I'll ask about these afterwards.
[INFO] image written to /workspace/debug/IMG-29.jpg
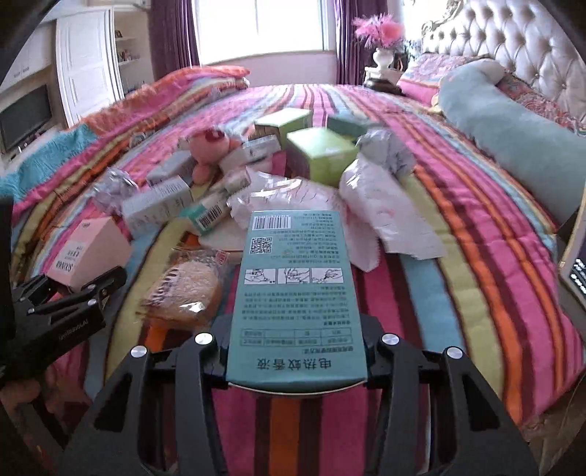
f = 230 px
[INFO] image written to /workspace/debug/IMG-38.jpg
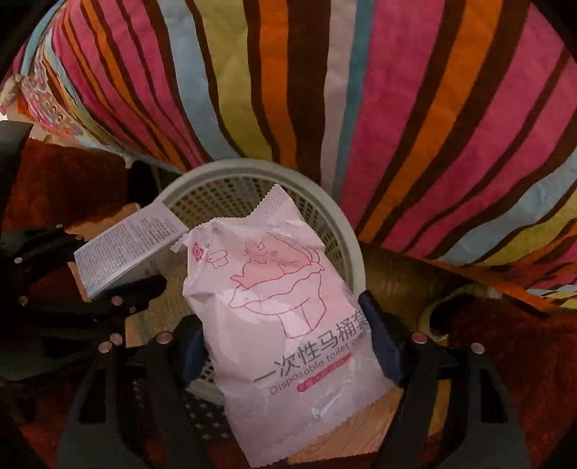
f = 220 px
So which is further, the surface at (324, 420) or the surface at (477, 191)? the surface at (477, 191)
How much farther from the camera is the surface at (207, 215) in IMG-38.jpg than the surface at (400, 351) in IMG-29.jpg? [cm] 20.0 centimeters
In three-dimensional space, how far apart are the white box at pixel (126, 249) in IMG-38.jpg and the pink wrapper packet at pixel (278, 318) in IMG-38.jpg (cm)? 10.5 centimeters
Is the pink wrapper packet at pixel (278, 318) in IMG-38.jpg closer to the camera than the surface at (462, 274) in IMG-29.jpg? yep
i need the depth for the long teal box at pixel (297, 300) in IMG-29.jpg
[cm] 8.4 centimeters
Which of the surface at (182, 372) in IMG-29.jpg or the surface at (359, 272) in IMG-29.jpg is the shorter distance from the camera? the surface at (182, 372) in IMG-29.jpg
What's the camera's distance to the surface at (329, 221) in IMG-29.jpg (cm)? 11.3 centimeters
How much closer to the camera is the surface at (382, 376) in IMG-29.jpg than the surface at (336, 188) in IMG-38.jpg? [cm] 13.0 centimeters
